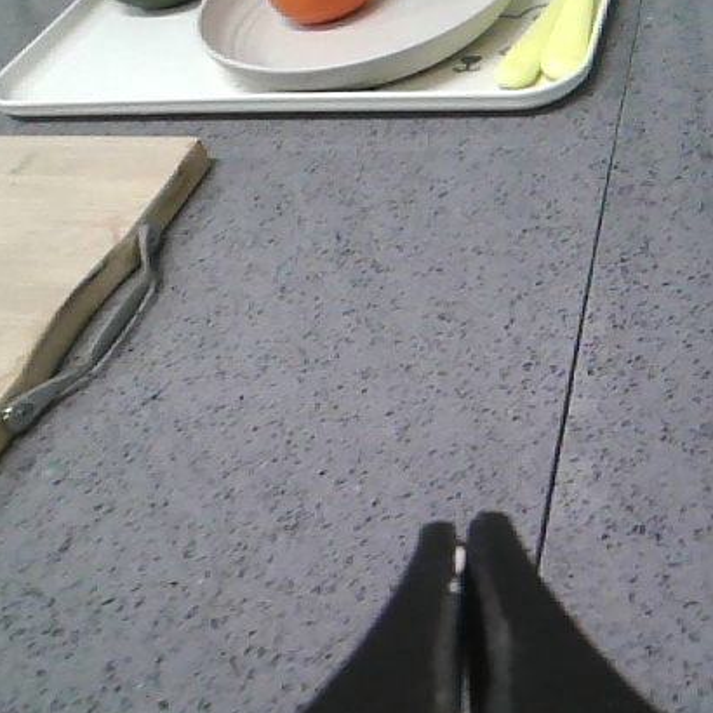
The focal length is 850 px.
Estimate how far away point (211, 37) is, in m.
0.52
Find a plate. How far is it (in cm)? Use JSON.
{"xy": [437, 2], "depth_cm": 53.3}
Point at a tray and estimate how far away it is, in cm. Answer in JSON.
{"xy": [108, 59], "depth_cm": 56.0}
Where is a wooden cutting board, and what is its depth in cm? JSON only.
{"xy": [23, 221], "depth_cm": 42.3}
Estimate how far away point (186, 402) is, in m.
0.34
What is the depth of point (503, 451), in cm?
29.9
